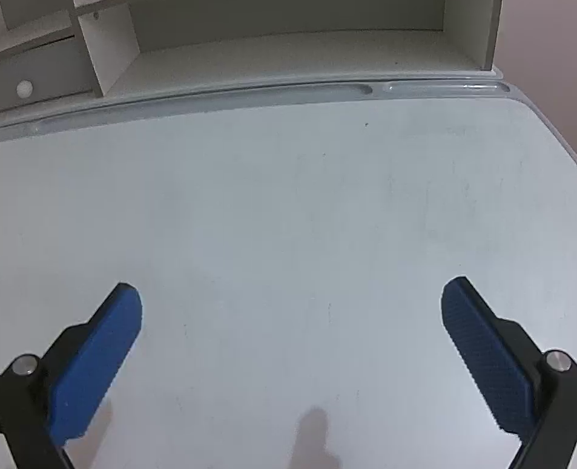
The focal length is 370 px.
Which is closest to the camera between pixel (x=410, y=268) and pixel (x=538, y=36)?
pixel (x=410, y=268)

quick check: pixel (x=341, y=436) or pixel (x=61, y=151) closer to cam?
pixel (x=341, y=436)

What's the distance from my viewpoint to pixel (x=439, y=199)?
approximately 0.252 metres

